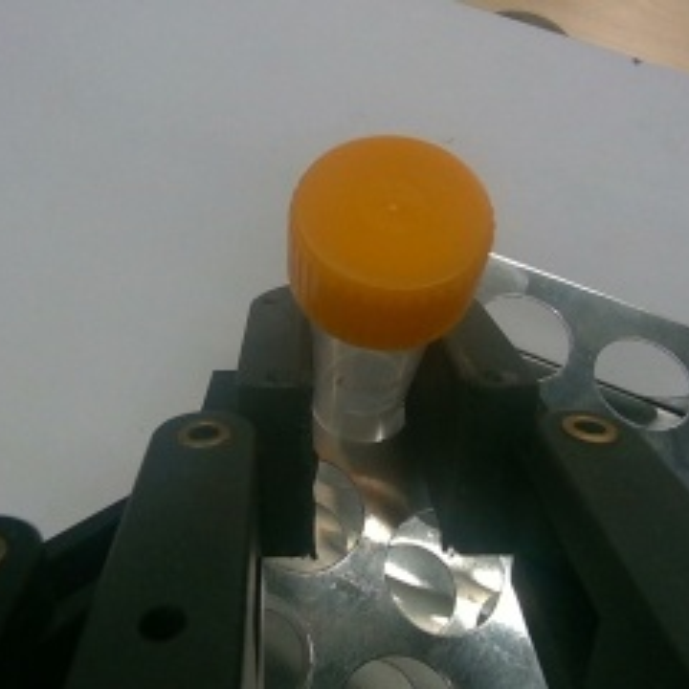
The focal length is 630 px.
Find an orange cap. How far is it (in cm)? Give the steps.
Pixel: (388, 205)
Endpoints: (391, 136), (391, 348)
Apparent span = 348 - 136 = 212 px
Actual span: about 2.7 cm
Depth = focal length * actual span / apparent span = 630 * 2.7 / 212 = 8.0 cm
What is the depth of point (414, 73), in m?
0.257
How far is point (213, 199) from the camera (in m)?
0.221
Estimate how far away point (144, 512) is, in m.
0.063
